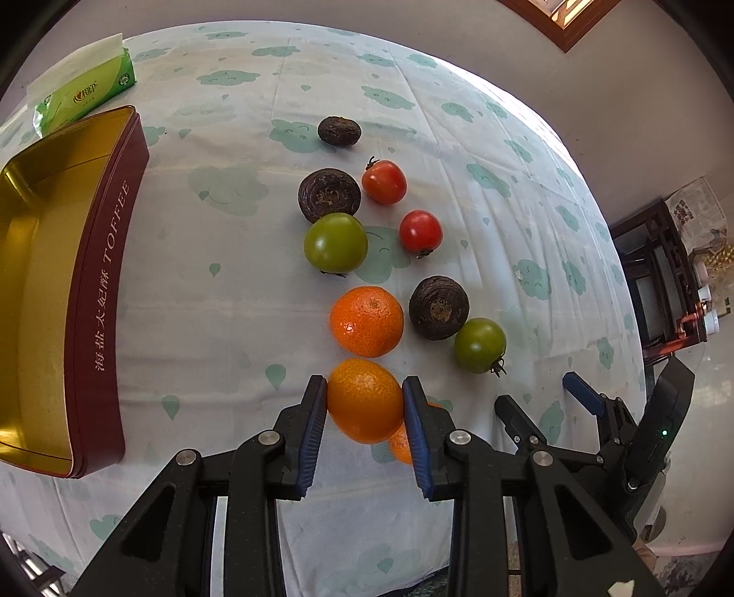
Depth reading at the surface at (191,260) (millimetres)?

about 149 millimetres

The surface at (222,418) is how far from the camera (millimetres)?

about 132 millimetres

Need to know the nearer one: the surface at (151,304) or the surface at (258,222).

the surface at (151,304)

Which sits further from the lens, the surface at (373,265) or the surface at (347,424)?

the surface at (373,265)

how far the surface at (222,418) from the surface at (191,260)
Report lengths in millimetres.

about 96 millimetres

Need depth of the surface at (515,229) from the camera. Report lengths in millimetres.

about 265 millimetres

